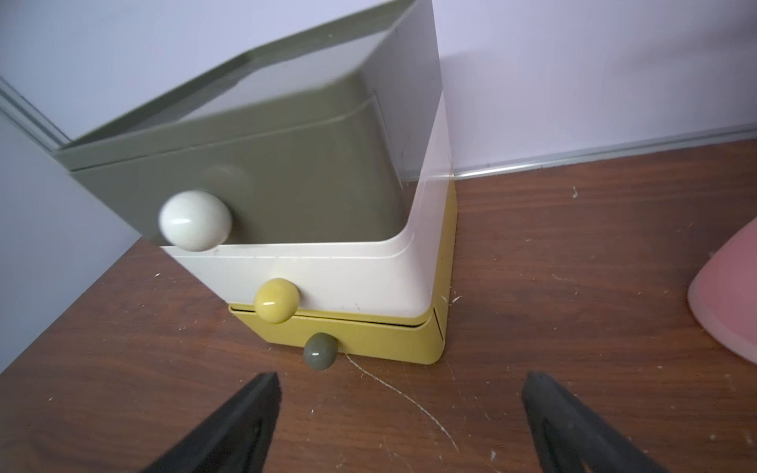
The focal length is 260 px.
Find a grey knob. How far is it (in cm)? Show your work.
Position in the image: (320, 351)
Opposite edges: (305, 346), (335, 357)
Size in the image = sqrt((335 - 305)**2 + (357 - 346)**2) = 32 px
True size ~ 2.8 cm
Distance = focal length * true size / size in the image = 260 * 2.8 / 32 = 22.8 cm
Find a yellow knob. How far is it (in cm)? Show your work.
Position in the image: (275, 300)
Opposite edges: (258, 290), (296, 312)
Size in the image = sqrt((296 - 258)**2 + (312 - 290)**2) = 44 px
True size ~ 2.9 cm
Distance = focal length * true size / size in the image = 260 * 2.9 / 44 = 17.1 cm
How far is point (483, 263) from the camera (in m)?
0.29
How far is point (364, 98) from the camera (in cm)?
9.9
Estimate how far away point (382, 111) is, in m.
0.11
